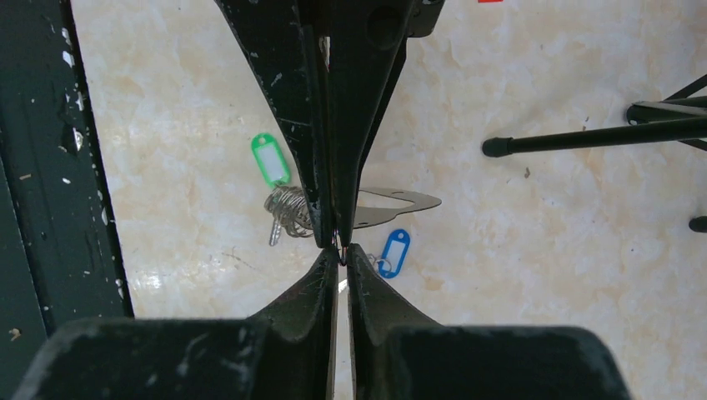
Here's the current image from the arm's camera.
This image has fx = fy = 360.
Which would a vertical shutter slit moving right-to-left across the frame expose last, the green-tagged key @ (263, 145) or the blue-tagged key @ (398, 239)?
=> The green-tagged key.
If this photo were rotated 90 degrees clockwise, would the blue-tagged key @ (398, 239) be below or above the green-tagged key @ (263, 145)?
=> Below.
